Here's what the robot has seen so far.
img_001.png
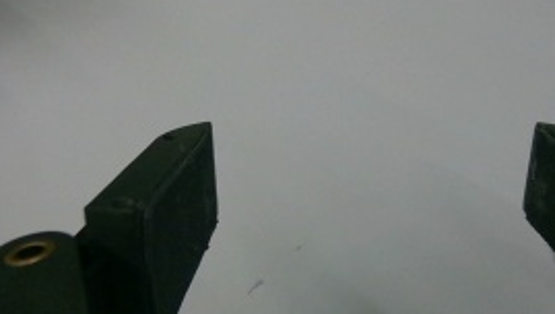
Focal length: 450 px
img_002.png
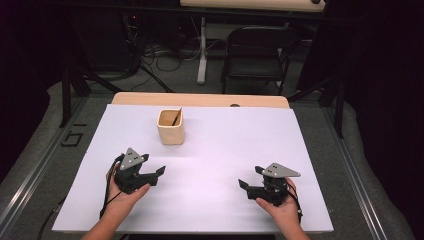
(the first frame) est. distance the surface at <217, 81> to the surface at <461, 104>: 0.115m
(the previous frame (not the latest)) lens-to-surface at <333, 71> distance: 0.213m
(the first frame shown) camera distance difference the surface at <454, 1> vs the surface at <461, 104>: 0.045m
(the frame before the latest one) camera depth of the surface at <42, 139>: 0.217m
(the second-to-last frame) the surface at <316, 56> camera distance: 0.221m
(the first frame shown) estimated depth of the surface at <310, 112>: 0.199m
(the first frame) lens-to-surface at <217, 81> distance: 0.222m
